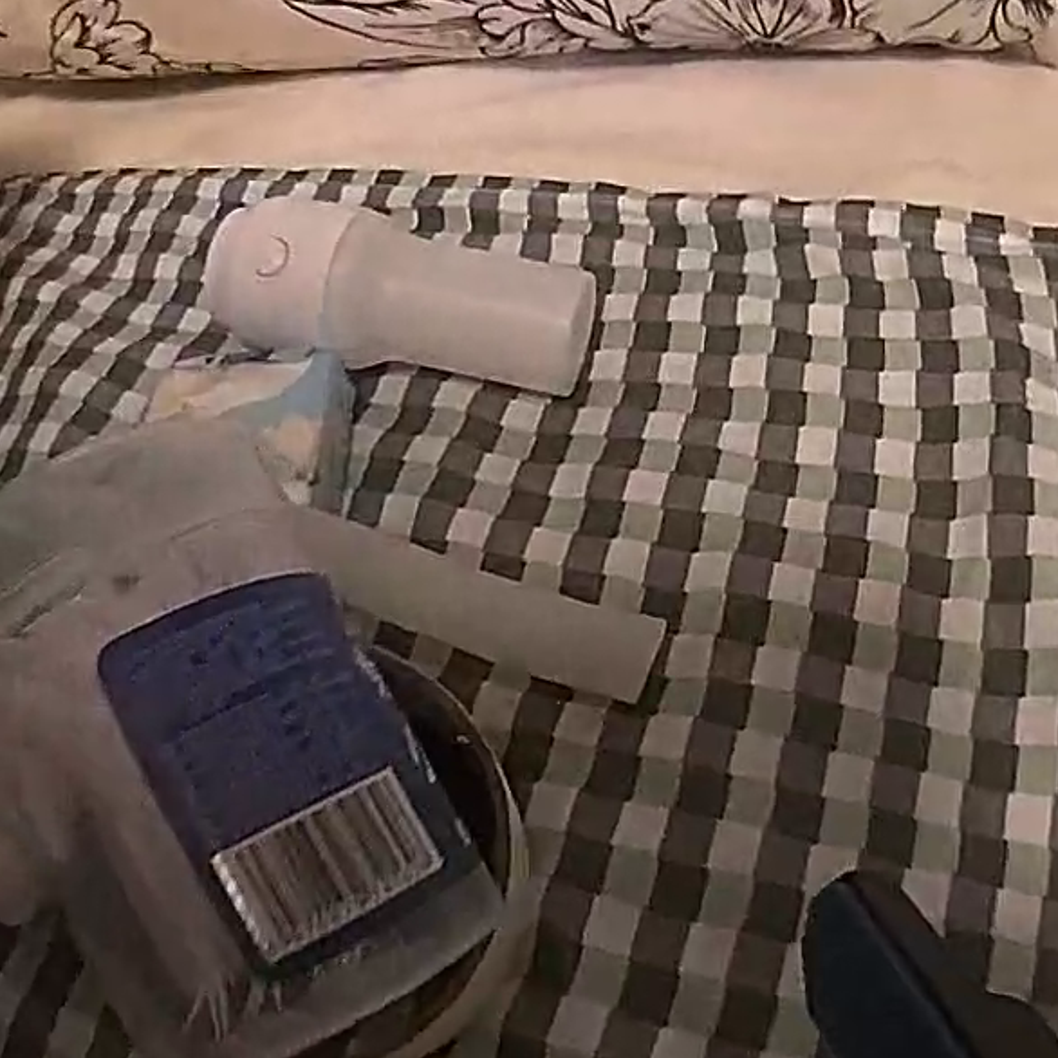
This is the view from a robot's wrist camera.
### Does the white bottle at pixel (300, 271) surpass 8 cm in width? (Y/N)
N

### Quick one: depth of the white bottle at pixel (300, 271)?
Roughly 27.1 cm from the viewpoint.

